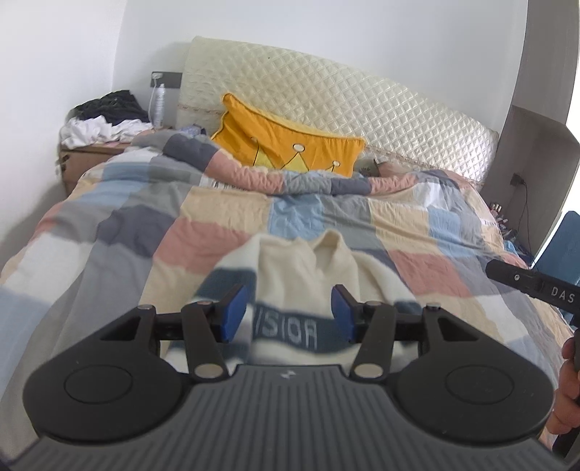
Prompt: Tell me if the point at 290,145 is nearer to the camera than 70 inches. Return a boolean.
Response: True

Prompt: I want to know how far the bed at pixel 109,232 is from the camera.
Response: 19.0 inches

Prompt: Give me the depth of the cream sweater at pixel 297,275.
Response: 20.7 inches

Prompt: The point at 201,58 is how far from the camera?
Response: 41.4 inches

